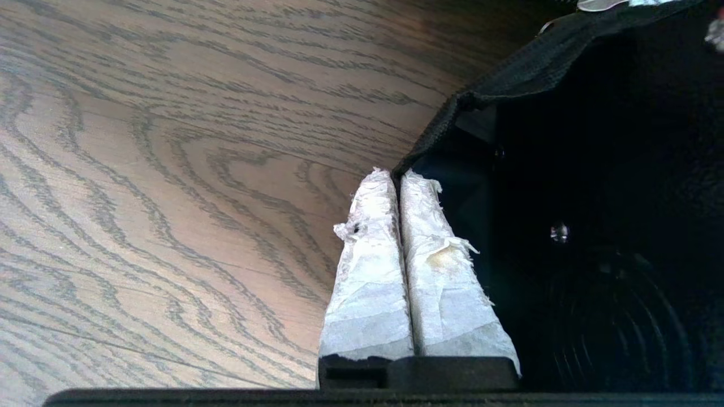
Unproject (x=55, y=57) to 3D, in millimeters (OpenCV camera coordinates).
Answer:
(-155, -74, 182)

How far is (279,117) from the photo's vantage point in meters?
0.190

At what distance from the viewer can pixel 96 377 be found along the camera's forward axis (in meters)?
0.205

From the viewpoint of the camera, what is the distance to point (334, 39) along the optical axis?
186 millimetres

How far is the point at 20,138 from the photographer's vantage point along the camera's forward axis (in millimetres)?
186

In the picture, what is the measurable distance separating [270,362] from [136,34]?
18.8 centimetres

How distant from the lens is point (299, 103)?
190 mm

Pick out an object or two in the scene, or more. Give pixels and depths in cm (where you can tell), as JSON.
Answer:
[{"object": "wooden floor", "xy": [169, 169], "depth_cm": 19.1}, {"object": "black webbing strap", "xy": [509, 74]}]

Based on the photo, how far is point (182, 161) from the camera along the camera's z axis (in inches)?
7.53

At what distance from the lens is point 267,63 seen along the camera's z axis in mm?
187

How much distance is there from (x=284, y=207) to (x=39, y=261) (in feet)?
0.443

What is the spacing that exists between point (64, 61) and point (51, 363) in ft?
0.537

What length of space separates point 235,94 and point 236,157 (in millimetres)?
32

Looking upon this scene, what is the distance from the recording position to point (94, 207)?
19.2 cm

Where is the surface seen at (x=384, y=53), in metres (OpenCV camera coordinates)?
(0.011, -0.079, 0.188)
